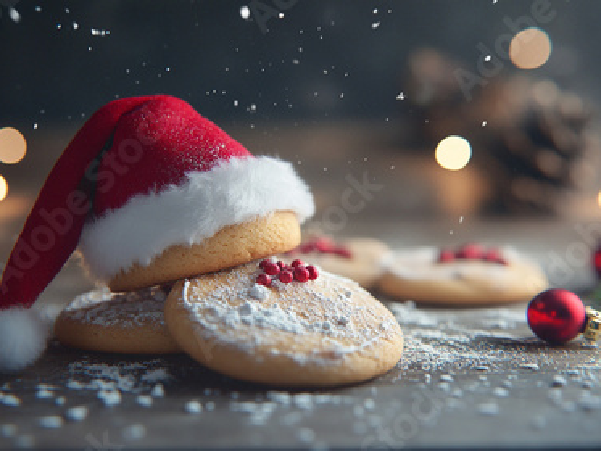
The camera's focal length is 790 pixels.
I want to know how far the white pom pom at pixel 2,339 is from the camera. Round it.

22 cm

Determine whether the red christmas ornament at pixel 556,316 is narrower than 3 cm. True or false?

True

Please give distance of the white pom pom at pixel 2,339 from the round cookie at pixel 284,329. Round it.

8 cm

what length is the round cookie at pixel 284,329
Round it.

7 cm

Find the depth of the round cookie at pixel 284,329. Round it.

22 cm

